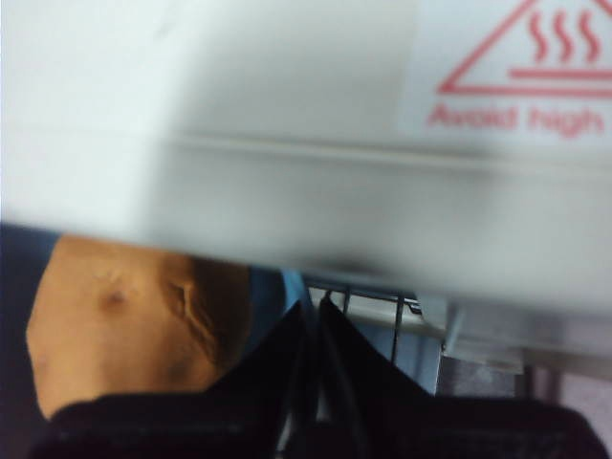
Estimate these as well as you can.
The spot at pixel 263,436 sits 0.06 m from the camera.
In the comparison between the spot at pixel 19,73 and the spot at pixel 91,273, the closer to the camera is the spot at pixel 19,73.
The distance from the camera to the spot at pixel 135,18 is 0.07 m.
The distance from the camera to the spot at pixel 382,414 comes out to 0.06 m.
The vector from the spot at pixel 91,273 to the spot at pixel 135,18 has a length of 0.07 m.
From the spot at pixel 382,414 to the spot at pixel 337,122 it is 0.04 m.
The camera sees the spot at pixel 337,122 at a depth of 0.06 m.
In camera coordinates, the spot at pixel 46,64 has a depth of 0.07 m.
